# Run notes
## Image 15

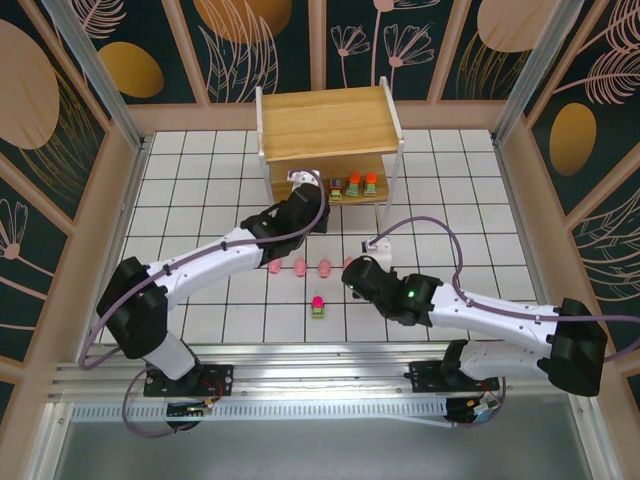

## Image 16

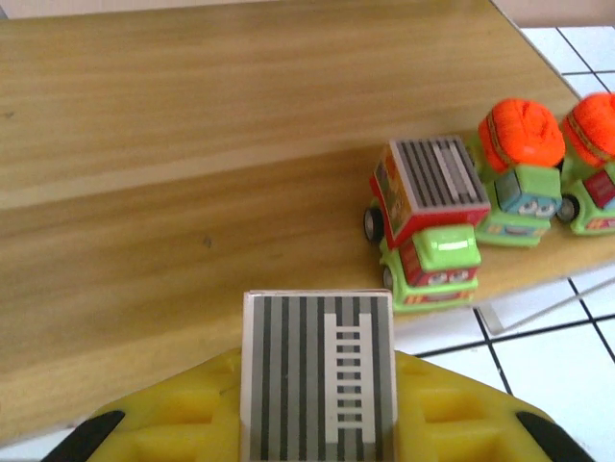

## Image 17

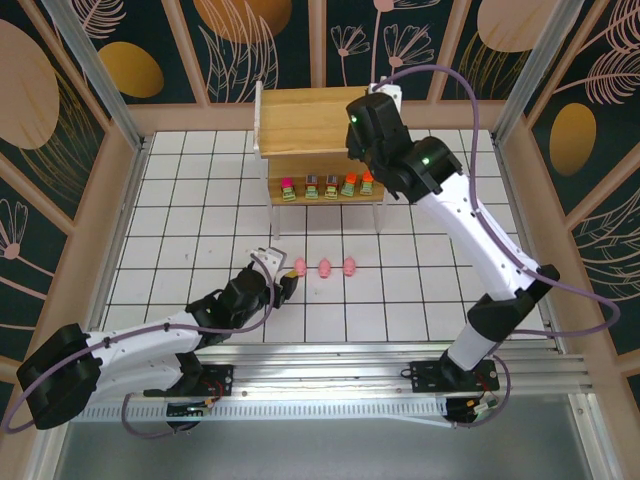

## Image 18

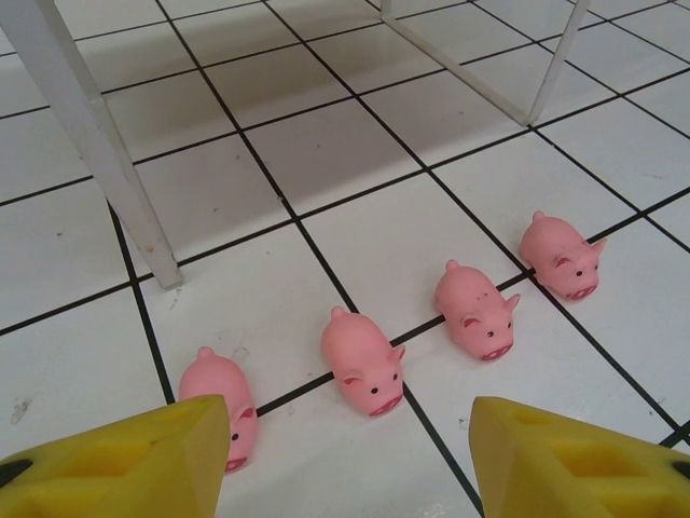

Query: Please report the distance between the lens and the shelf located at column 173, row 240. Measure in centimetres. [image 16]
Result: 14
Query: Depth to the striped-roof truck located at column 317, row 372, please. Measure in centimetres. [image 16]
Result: 6
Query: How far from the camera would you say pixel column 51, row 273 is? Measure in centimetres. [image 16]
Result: 13
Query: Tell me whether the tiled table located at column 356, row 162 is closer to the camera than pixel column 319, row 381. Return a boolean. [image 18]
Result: false
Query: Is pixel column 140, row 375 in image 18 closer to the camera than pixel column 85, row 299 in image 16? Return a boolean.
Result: false
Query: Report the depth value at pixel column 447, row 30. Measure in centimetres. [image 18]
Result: 42
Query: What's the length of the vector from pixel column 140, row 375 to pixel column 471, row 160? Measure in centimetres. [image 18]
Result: 25
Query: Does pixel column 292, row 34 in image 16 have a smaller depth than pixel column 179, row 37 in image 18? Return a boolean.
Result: true
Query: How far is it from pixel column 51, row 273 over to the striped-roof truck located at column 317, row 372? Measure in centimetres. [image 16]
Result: 11
